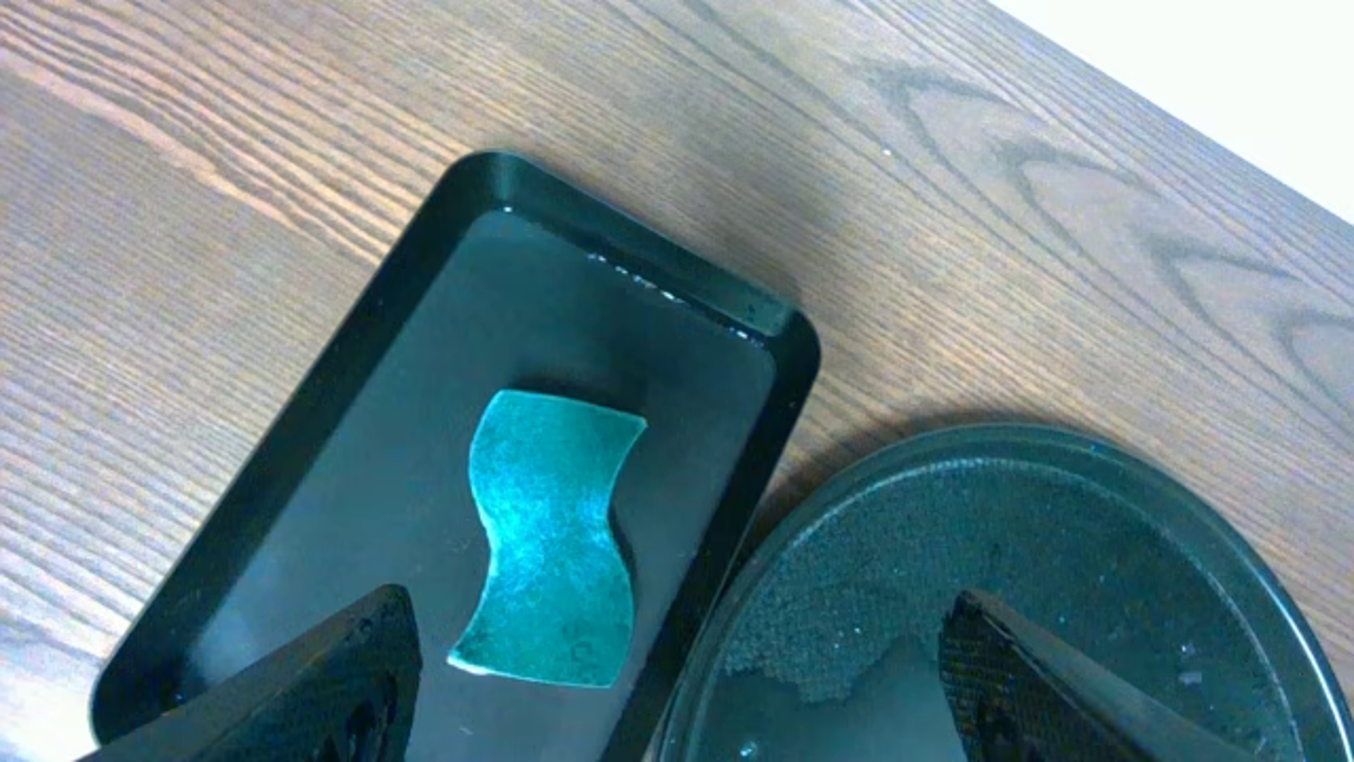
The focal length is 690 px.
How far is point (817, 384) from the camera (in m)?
0.354
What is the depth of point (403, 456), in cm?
30.6
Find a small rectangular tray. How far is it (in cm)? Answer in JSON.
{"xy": [534, 295], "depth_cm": 33.4}
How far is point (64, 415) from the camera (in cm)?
28.5
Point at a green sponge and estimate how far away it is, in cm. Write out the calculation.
Position in the image: (553, 623)
Edges: (536, 680), (565, 400)
Size in the image = √((565 − 536)² + (680 − 400)²) = 281 px
Actual size ≈ 11.3 cm
Distance = focal length × actual size ÷ size in the image = 690 × 11.3 ÷ 281 = 27.7 cm
